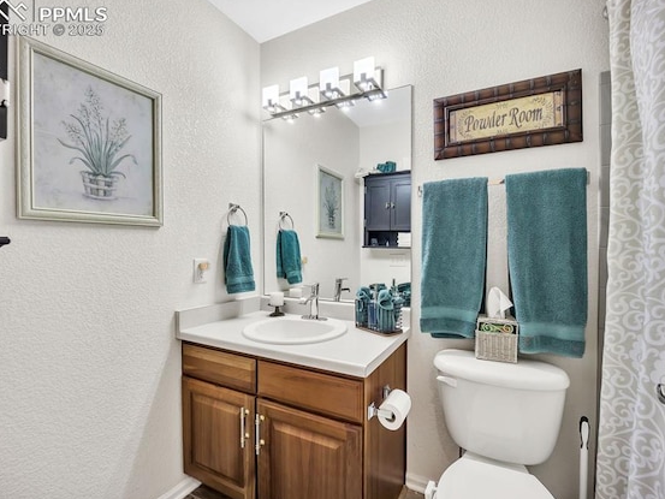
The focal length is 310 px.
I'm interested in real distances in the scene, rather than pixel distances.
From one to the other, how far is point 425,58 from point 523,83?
0.48 m

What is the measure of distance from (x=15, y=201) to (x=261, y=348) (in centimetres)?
95

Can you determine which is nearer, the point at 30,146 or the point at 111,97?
the point at 30,146

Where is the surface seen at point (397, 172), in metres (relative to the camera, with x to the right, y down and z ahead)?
(0.34, -0.39, 1.60)

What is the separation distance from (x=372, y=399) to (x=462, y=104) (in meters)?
1.34

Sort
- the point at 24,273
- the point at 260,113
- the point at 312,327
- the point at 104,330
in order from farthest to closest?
1. the point at 260,113
2. the point at 312,327
3. the point at 104,330
4. the point at 24,273

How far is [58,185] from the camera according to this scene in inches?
45.2

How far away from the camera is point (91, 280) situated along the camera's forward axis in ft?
4.03

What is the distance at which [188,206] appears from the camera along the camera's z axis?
1.59 m

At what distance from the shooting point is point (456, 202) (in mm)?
1364

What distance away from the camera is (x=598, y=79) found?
3.99ft

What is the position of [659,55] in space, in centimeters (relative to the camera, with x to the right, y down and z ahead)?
(81, -48, 76)

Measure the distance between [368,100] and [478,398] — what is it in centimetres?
149

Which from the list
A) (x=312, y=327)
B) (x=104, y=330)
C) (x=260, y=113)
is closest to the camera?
(x=104, y=330)

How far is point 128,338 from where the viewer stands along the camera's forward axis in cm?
134

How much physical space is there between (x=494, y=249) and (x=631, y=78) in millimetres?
723

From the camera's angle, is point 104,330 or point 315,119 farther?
point 315,119

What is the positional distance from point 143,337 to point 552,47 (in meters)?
2.13

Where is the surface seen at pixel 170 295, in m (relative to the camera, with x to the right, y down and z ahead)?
(-0.77, 0.22, 1.51)

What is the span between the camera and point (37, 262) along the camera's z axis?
43.1 inches

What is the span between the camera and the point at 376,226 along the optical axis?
166cm

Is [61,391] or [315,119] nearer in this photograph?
[61,391]

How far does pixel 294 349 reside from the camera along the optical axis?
1.23m
